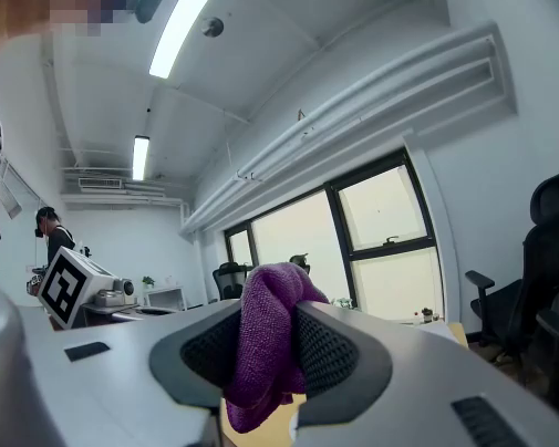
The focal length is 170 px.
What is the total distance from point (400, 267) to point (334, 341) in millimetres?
1875

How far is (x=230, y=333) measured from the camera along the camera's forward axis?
77 mm

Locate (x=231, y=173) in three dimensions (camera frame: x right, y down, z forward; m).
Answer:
(-0.776, -0.826, 2.612)

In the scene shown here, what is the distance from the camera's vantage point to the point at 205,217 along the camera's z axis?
10.161 feet

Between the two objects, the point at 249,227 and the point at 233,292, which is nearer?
the point at 233,292

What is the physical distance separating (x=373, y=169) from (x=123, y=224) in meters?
4.72

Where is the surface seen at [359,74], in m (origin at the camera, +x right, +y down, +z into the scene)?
(0.759, -1.389, 1.174)

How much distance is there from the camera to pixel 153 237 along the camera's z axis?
334.1 centimetres

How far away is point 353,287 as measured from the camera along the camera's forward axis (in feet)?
5.67

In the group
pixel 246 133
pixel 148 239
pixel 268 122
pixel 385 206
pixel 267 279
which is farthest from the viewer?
pixel 148 239

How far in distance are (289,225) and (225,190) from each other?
1040 mm

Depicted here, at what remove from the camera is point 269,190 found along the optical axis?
2.25 metres

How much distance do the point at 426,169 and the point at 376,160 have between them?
22.25 inches

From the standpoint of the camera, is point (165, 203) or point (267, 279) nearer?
point (267, 279)

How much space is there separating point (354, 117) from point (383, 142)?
1.129 ft

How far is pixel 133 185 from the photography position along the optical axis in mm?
2863

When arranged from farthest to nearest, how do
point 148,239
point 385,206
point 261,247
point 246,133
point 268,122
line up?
point 148,239
point 261,247
point 246,133
point 268,122
point 385,206

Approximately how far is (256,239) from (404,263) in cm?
233.0

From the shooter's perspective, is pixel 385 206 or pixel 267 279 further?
pixel 385 206

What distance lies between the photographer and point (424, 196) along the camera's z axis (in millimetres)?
1213

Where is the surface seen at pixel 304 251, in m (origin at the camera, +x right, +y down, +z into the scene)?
(0.354, 0.392, 2.297)

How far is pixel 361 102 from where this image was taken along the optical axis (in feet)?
3.36

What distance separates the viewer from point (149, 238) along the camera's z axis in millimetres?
3285
